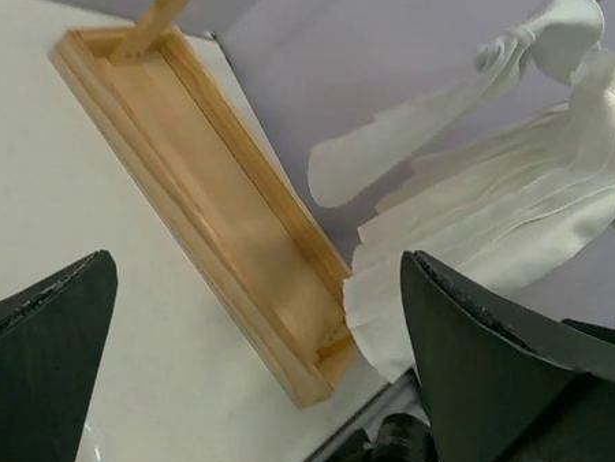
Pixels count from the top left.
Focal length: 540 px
Determine the distance from the spot at pixel x=448, y=245 to the spot at pixel x=286, y=100. Report lengths in inches. Answer in JSON.
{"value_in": 23.3}

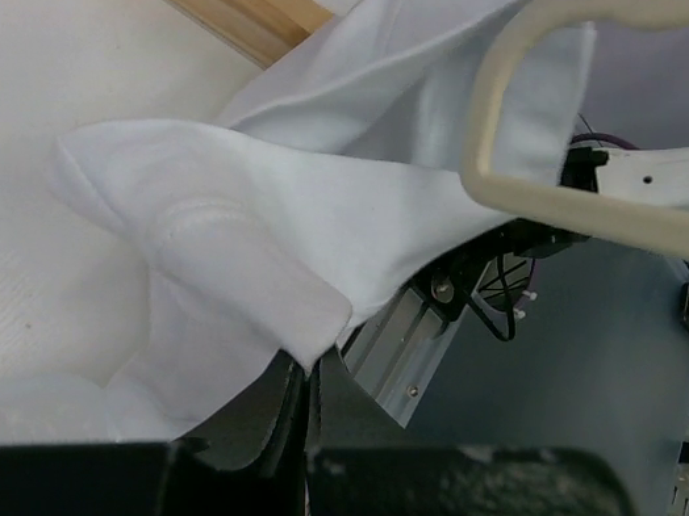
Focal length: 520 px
Determine the distance from the spot at pixel x=613, y=440 to the spot at pixel x=551, y=437. Report lengths in inches. Answer in JSON.
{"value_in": 4.7}

